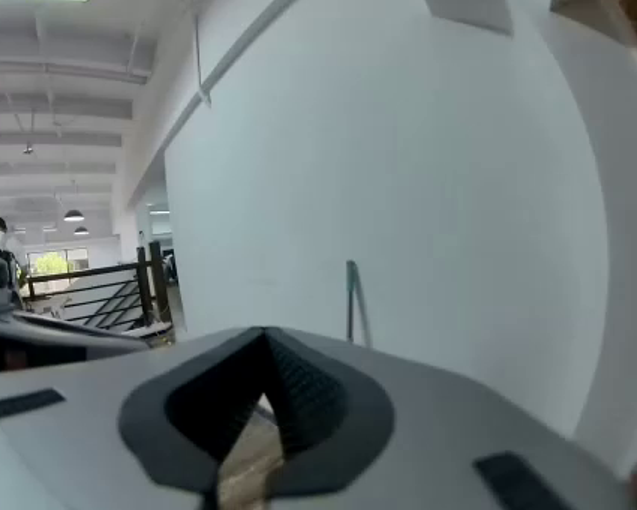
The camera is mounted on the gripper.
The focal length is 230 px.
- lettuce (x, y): no lettuce in view
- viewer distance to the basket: not in this picture
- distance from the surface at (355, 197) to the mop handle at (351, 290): 0.289 metres
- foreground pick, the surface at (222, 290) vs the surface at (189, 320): the surface at (222, 290)
